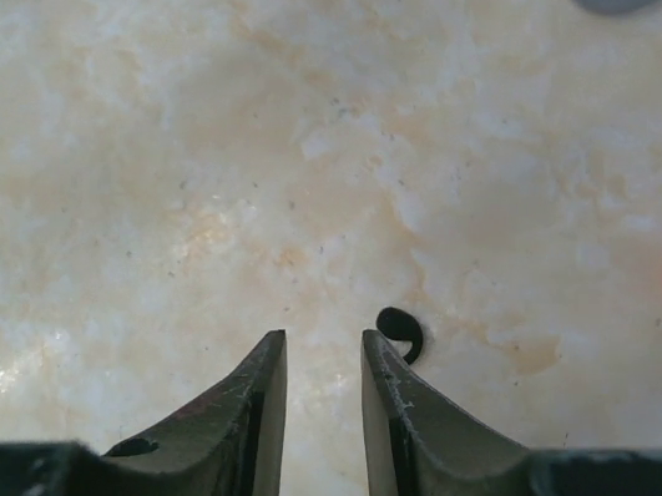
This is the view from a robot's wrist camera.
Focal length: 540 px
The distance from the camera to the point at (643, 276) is 20 cm.
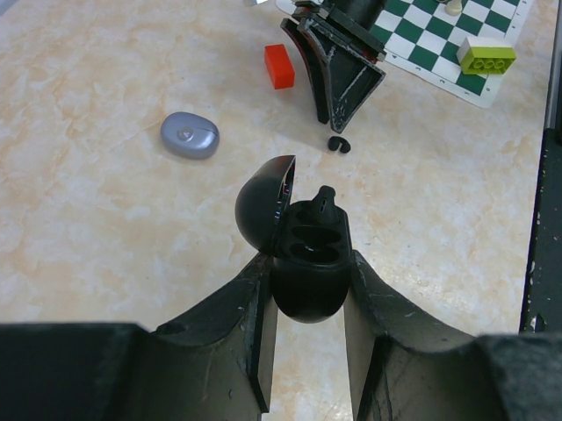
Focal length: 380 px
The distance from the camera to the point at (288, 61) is 47 cm.
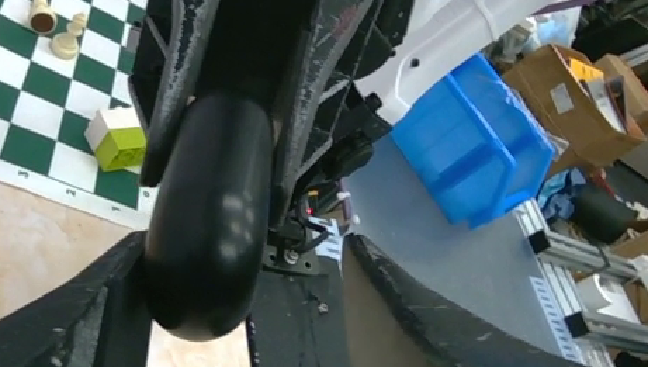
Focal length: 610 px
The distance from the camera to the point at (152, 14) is 19 cm.
